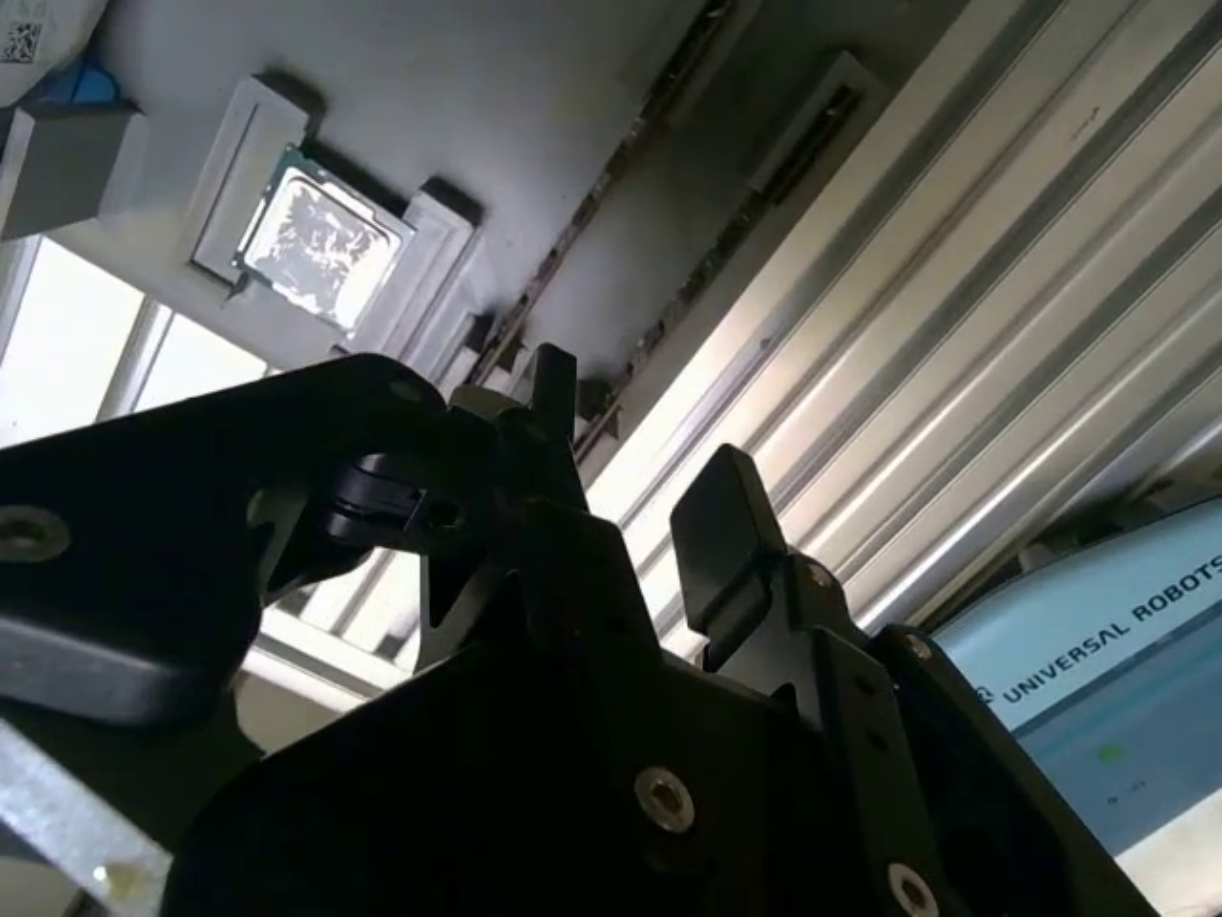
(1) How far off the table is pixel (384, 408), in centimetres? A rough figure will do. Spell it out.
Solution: Twelve centimetres
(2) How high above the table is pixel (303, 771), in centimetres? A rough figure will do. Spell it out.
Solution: Seventeen centimetres
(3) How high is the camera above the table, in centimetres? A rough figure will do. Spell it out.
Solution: Twenty-two centimetres
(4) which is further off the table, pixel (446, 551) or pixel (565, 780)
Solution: Pixel (565, 780)
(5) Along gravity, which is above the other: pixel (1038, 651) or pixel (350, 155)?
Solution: Pixel (1038, 651)
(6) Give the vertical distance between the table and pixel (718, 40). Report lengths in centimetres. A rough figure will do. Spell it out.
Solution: Two centimetres
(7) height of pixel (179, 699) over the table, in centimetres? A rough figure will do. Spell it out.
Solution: Seventeen centimetres
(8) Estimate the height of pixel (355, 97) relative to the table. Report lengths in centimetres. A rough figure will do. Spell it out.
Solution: Zero centimetres
